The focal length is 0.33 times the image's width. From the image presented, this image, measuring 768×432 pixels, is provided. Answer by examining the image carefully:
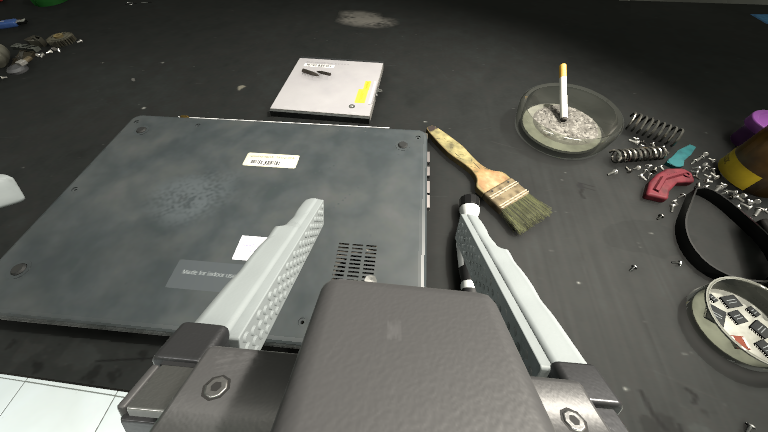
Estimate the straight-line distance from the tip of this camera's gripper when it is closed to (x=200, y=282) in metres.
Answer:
0.159

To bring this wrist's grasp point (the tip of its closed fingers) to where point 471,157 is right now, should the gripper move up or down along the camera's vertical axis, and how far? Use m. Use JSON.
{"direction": "up", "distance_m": 0.065}

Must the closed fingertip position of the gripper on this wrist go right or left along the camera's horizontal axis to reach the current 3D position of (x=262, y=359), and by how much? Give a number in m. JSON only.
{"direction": "left", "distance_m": 0.029}

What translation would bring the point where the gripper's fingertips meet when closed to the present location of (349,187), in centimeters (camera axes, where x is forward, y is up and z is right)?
(9.7, 2.9, -3.7)

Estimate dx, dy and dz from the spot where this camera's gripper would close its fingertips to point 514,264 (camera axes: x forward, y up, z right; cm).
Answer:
(-4.9, -1.9, 5.2)

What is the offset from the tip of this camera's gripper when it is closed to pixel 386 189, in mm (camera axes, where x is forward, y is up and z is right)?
(95, 27, -2)

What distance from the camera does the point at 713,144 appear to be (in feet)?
1.065

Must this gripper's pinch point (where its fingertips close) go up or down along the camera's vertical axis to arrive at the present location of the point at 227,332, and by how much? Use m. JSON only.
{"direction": "down", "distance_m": 0.029}

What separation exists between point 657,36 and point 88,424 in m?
1.616

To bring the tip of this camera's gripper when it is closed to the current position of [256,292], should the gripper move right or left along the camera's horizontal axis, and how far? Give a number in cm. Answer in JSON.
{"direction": "left", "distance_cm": 4.5}

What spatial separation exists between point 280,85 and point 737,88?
2.093ft

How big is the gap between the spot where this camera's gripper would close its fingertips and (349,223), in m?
0.082

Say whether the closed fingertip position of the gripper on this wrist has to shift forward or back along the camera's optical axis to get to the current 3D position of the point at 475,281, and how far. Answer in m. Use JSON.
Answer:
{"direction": "back", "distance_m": 0.040}

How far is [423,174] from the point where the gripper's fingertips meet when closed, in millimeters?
119

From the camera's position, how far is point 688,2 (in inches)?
21.73

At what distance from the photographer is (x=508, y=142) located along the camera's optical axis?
32.9 centimetres

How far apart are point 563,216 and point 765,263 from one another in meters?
0.164

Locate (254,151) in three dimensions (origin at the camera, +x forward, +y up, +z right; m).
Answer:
(0.294, 0.068, -0.136)

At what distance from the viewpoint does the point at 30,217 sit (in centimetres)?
27.4

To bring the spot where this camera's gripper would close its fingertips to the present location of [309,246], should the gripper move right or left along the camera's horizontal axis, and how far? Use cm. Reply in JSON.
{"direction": "left", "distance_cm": 4.1}
